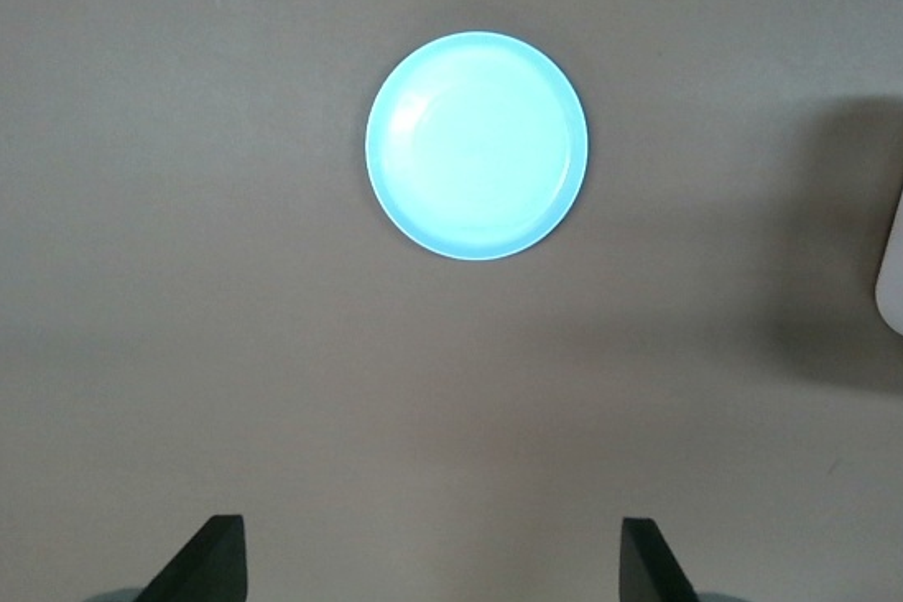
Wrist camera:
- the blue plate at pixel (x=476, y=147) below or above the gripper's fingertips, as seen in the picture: above
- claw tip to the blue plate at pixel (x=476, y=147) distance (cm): 43.0
